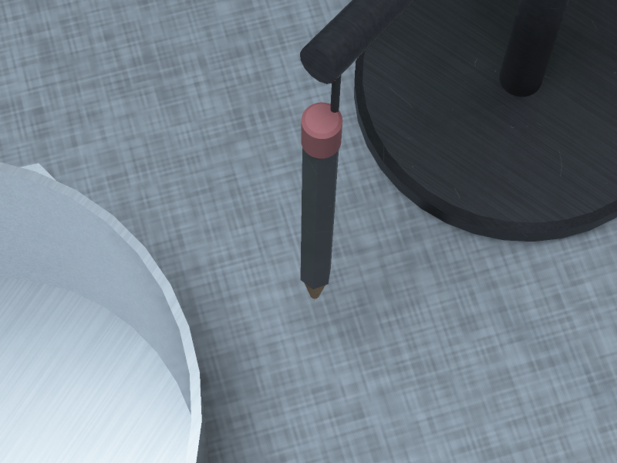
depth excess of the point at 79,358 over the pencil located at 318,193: 12.1cm
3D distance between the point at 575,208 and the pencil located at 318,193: 16.8cm
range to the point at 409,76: 54.6cm
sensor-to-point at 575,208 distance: 52.4cm
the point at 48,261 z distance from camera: 49.8cm
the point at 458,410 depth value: 50.6cm
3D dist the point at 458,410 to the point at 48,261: 15.8cm
